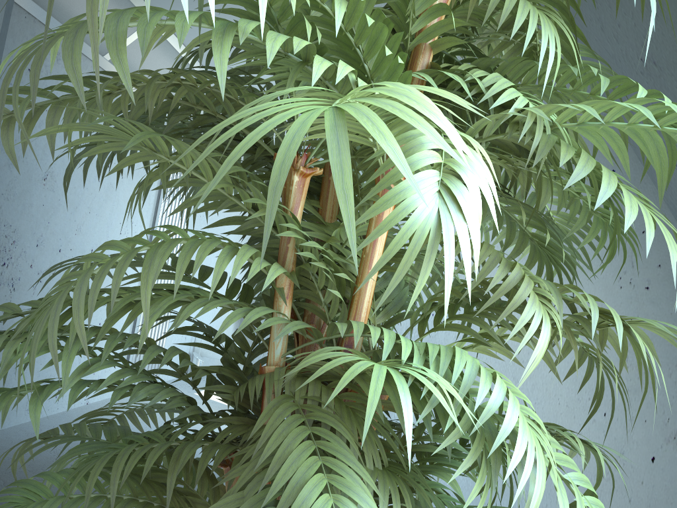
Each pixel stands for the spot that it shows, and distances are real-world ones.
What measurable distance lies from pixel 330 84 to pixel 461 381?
1.15ft

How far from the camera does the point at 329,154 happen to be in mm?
267

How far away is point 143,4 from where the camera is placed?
2.02 m

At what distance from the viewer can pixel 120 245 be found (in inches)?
25.1

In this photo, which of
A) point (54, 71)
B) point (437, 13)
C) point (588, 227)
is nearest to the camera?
point (437, 13)

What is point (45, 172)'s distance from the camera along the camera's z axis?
201 cm

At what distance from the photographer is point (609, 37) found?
156cm

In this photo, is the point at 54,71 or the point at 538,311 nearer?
the point at 538,311

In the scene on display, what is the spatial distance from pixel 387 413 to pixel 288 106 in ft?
2.25

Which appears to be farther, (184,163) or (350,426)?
(184,163)

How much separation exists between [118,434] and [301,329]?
564mm

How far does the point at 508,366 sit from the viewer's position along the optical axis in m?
1.74

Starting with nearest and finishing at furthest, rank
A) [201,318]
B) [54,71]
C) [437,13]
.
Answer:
[437,13] < [201,318] < [54,71]

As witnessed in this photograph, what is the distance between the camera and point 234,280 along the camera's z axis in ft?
2.68

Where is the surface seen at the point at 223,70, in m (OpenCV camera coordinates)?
(-0.09, -0.14, 0.46)

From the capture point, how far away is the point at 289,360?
912 millimetres

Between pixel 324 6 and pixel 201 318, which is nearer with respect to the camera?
pixel 324 6

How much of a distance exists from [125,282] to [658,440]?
169 cm

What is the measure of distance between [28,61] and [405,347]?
408mm

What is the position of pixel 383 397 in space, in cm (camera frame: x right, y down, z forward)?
(6, 18, 74)

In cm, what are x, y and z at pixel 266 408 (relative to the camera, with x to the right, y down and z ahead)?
(-7, 16, 60)

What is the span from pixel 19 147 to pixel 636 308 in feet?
6.79

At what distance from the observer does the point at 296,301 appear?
31.9 inches
